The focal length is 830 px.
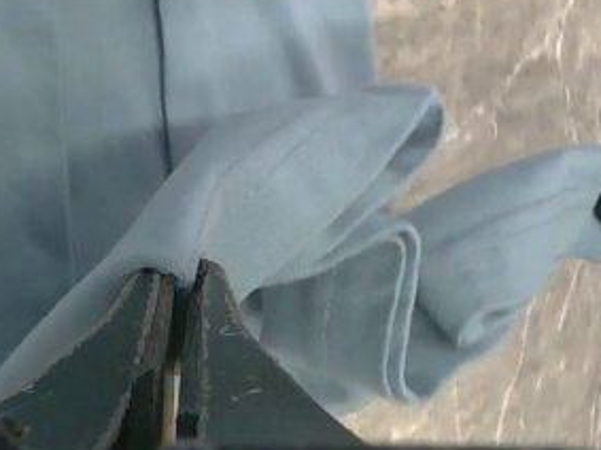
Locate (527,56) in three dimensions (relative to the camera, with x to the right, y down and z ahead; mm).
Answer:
(137, -103, 515)

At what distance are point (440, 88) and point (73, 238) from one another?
0.24 metres

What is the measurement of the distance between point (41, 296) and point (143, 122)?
0.08 meters

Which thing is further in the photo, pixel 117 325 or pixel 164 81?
pixel 164 81

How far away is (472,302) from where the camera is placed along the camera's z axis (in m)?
0.23

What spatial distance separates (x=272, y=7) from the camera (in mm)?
356

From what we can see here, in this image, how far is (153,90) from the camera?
314 mm

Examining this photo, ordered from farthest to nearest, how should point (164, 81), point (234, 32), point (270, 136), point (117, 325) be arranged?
point (234, 32)
point (164, 81)
point (270, 136)
point (117, 325)

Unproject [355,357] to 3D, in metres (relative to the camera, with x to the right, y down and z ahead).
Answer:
(0.013, 0.031, 0.199)

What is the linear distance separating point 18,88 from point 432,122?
0.481ft

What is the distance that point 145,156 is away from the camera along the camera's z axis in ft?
1.03

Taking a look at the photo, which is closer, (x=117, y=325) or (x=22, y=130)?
(x=117, y=325)

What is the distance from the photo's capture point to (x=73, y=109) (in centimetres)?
28.9

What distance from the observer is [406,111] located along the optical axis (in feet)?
0.62

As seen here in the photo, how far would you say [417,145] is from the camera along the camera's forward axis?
0.20 m

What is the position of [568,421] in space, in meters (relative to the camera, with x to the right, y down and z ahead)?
(0.181, 0.133, 0.593)

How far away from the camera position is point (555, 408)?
57.8 cm

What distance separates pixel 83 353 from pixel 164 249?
4.8 centimetres

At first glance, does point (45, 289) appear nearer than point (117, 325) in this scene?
No

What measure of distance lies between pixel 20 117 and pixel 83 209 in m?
0.04

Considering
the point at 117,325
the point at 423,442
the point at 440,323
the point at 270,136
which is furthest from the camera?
the point at 440,323

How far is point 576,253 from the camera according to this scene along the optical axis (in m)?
0.27

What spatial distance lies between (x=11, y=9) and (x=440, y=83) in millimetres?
250
